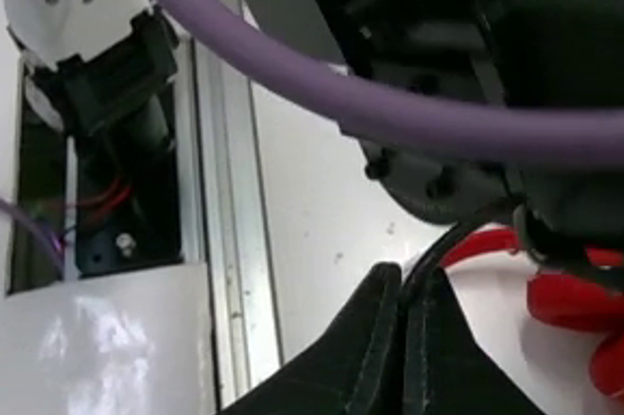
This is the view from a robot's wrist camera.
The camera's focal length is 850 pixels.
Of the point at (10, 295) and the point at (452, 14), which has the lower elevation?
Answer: the point at (10, 295)
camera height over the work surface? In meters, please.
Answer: 0.517m
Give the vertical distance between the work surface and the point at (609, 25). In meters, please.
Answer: 0.407m
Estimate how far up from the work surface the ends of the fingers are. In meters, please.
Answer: 0.381m
